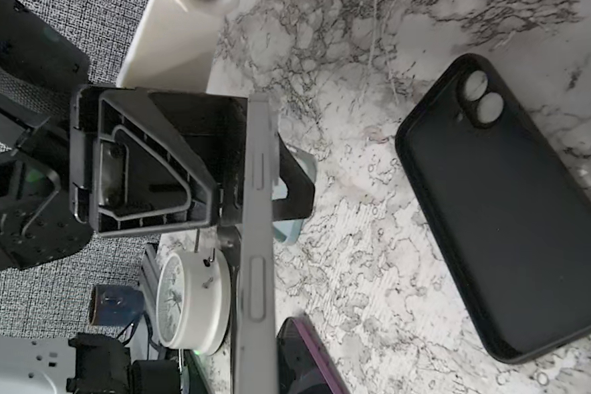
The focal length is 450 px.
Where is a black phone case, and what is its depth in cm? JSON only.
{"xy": [549, 279], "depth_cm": 21.0}
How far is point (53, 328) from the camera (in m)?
0.809
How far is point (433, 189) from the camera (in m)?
0.275
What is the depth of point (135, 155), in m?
0.220
